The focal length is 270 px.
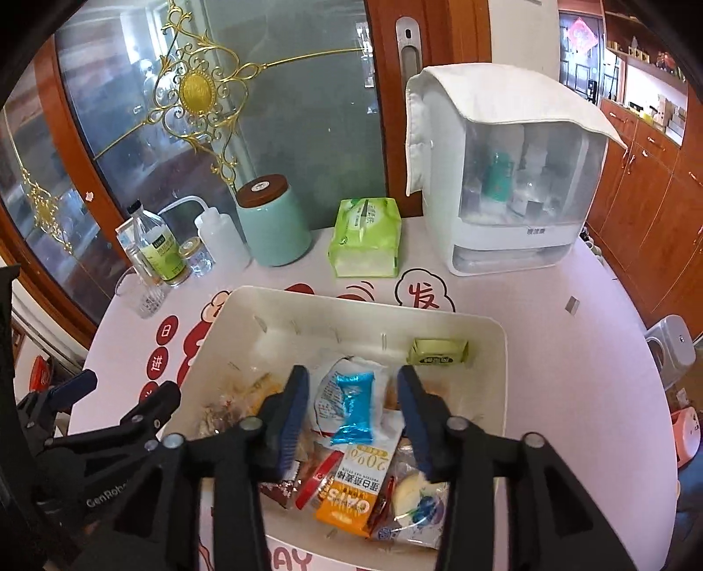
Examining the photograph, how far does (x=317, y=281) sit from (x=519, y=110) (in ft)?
1.22

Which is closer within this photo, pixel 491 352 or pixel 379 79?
pixel 491 352

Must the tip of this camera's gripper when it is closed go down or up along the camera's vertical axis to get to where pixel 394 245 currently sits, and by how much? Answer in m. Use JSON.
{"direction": "up", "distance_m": 0.117}

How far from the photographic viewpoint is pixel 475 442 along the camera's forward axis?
65 mm

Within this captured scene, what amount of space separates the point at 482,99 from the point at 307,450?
393 millimetres

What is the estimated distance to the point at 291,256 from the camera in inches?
17.67

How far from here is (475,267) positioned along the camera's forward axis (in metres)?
0.38

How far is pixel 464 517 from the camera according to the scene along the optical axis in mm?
42

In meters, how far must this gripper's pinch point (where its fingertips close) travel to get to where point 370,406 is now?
0.11

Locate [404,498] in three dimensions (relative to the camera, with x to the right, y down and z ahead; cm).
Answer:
(4.4, 16.8, 18.3)

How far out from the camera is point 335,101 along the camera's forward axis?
352mm

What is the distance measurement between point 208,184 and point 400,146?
1.214ft

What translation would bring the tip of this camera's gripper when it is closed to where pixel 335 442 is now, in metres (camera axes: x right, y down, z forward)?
(-0.017, 0.097, 0.101)

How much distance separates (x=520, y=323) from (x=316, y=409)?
0.968 ft

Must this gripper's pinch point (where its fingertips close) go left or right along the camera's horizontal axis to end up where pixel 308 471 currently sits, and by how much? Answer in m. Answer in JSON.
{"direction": "left", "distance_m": 0.046}

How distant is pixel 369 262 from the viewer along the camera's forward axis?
391 mm

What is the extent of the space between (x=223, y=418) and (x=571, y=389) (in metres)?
0.43

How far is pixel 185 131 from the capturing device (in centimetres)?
33.8

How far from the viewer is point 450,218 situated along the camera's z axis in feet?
1.01

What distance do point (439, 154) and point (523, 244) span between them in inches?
6.51

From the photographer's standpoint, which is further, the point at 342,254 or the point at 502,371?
the point at 342,254

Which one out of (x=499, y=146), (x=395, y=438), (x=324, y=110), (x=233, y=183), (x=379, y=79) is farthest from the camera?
(x=233, y=183)

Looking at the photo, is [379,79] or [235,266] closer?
[379,79]

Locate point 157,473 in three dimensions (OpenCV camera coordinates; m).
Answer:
(-0.056, 0.049, 0.050)

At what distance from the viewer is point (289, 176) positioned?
1.504 feet

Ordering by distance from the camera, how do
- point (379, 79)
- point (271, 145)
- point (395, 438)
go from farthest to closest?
point (271, 145), point (379, 79), point (395, 438)

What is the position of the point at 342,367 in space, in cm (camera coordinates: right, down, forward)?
(-1.0, 6.8, 27.4)
